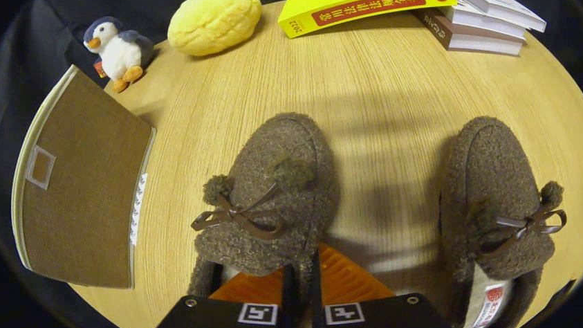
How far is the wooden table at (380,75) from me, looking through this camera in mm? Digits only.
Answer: 225
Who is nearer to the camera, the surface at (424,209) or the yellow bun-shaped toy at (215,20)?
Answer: surface at (424,209)
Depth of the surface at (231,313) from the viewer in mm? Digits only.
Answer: 66
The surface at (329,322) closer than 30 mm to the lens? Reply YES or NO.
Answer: NO
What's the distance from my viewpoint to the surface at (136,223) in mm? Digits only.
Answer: 236
